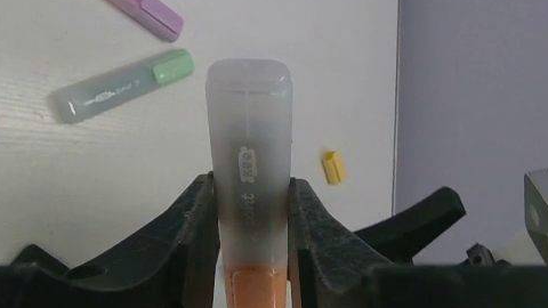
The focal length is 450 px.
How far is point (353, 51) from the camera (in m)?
0.61
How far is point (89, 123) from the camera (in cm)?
31.5
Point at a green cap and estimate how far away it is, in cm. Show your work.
Position in the image: (172, 66)
Edges: (167, 52), (178, 80)
Size in pixels = √((178 − 167)² + (80 − 52)²) = 30 px
Real size ≈ 2.3 cm
Distance = focal length × real size / size in pixels = 450 × 2.3 / 30 = 34.5 cm
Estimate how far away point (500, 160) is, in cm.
68.9
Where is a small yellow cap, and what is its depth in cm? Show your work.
Position in the image: (335, 170)
Edges: (329, 152), (339, 183)
Size in pixels = √((339 − 329)² + (183 − 152)²) = 33 px
Real size ≈ 4.1 cm
Distance = focal length × real size / size in pixels = 450 × 4.1 / 33 = 55.9 cm
